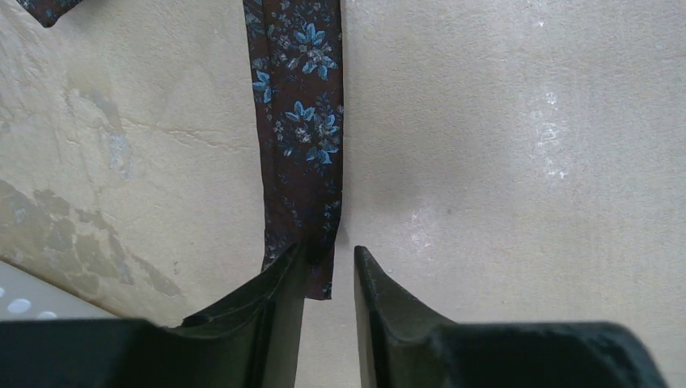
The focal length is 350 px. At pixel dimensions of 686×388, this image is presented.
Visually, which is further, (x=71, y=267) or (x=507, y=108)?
(x=71, y=267)

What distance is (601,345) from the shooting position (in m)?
0.032

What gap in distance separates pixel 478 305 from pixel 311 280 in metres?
0.093

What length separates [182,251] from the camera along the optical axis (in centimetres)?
19.3

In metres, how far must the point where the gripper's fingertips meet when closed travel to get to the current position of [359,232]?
0.032

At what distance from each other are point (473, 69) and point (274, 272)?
112 millimetres

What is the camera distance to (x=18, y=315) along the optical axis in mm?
184

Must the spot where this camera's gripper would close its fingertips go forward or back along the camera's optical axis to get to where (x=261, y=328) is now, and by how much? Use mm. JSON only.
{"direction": "back", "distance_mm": 77}

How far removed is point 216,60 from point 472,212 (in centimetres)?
13.6

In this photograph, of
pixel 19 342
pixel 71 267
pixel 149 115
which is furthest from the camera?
pixel 71 267

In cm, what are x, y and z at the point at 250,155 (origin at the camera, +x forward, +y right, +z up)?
(16.7, -4.7, 1.9)

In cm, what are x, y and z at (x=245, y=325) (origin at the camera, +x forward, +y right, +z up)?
(6.8, -2.0, -2.6)

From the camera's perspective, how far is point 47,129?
0.173 metres

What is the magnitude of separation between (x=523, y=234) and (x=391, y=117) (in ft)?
0.284

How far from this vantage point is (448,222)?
17.0 centimetres

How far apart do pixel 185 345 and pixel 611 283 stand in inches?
8.05

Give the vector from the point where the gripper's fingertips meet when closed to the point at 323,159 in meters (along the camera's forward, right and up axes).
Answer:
(-0.001, -0.003, 0.039)

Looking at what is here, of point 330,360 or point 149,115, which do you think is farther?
point 330,360

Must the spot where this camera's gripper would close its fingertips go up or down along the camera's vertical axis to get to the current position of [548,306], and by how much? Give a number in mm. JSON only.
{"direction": "down", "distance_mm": 34}

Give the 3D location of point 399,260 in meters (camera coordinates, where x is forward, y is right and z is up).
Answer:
(0.181, 0.027, -0.034)

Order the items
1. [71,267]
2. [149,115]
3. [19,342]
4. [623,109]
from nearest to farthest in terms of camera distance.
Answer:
[19,342] < [623,109] < [149,115] < [71,267]

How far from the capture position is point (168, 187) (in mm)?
178

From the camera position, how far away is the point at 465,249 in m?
0.175

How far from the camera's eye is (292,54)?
0.137m

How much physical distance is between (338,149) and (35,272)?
0.673 feet

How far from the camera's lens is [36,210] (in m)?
0.192

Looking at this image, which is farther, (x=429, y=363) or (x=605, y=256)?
(x=605, y=256)
